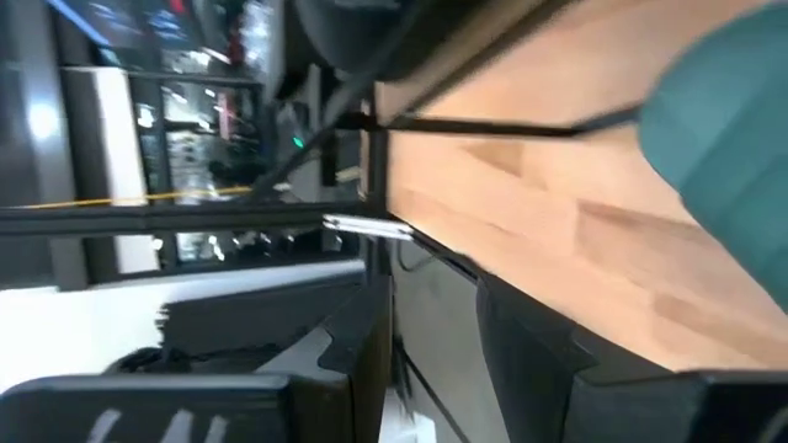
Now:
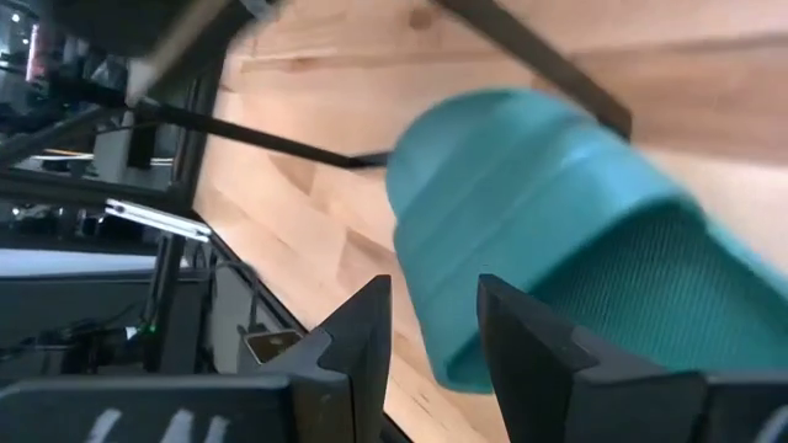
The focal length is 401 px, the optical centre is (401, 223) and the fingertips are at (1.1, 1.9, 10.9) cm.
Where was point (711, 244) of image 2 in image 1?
out of view
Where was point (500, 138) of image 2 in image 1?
out of view
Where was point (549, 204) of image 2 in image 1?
out of view
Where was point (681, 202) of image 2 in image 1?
out of view
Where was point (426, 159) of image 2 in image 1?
[710, 106]
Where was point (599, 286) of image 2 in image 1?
out of view
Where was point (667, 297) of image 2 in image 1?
out of view
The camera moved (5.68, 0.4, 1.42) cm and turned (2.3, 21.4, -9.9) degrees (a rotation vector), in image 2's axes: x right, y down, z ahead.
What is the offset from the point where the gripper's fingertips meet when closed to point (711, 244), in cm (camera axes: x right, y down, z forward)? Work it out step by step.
In image 1: out of view, so can't triangulate
Estimated depth ≈ 13.7 cm
Right of the camera = (x - centre x) * depth / focal length = (711 - 401) * 13.7 / 401 = 10.6 cm
Down from the camera = (y - centre y) * depth / focal length = (244 - 223) * 13.7 / 401 = 0.7 cm
From the fingertips = (right, down, depth) - fingertips = (10.6, 0.7, 13.7) - (1.1, 1.9, 10.9) = (9.5, -1.2, 2.8) cm
Between the fingers? no
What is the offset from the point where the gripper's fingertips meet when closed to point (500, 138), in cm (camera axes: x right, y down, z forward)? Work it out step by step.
In image 1: out of view, so can't triangulate
Estimated depth ≈ 15.6 cm
Right of the camera = (x - centre x) * depth / focal length = (500 - 401) * 15.6 / 401 = 3.9 cm
Down from the camera = (y - centre y) * depth / focal length = (138 - 223) * 15.6 / 401 = -3.3 cm
From the fingertips = (right, down, depth) - fingertips = (3.9, -3.3, 15.6) - (1.1, 1.9, 10.9) = (2.8, -5.2, 4.7) cm
Between the fingers? no
